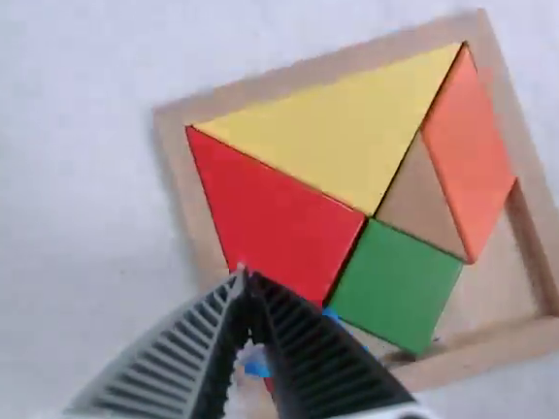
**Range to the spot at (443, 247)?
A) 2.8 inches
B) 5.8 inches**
B

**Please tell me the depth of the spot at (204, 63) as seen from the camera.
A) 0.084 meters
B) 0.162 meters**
B

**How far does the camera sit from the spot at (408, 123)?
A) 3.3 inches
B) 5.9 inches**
B

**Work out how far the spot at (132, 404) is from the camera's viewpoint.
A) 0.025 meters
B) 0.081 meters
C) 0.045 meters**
B

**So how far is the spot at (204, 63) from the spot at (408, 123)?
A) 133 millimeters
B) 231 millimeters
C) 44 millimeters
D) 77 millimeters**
D

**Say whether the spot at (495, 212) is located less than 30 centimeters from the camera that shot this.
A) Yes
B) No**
A

